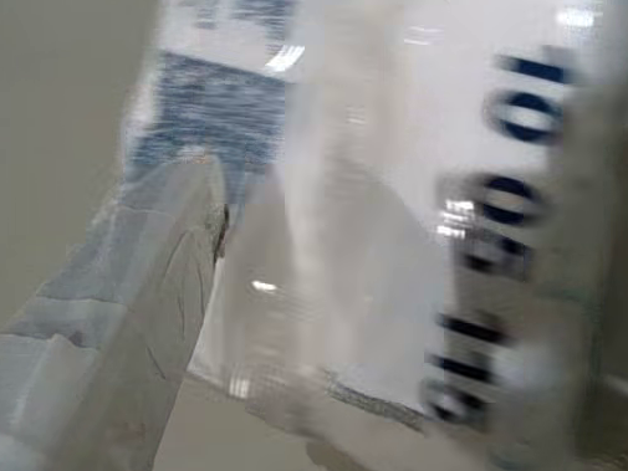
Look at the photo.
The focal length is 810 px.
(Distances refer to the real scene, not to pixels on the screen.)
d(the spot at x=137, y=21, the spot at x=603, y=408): 0.175 metres.
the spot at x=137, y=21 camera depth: 0.254 metres.
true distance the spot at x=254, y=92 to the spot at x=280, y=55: 0.010 metres.
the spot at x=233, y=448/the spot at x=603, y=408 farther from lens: The spot at x=233, y=448.
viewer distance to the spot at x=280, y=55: 0.170 metres.
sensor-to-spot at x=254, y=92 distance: 0.173 metres.
